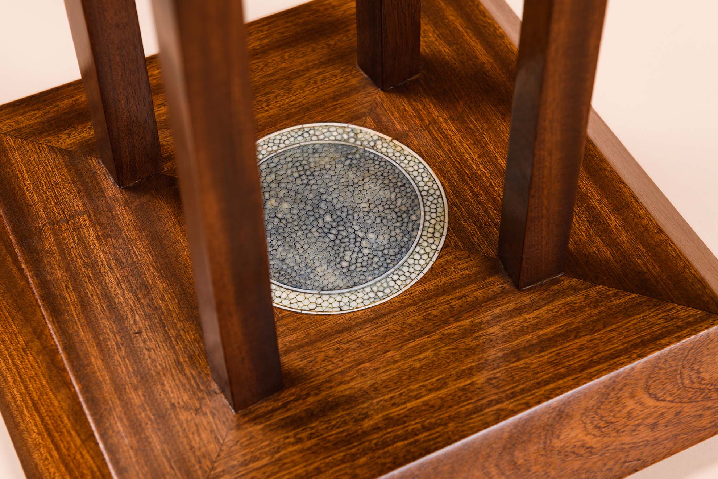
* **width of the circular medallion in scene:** 9cm
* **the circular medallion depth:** 72cm
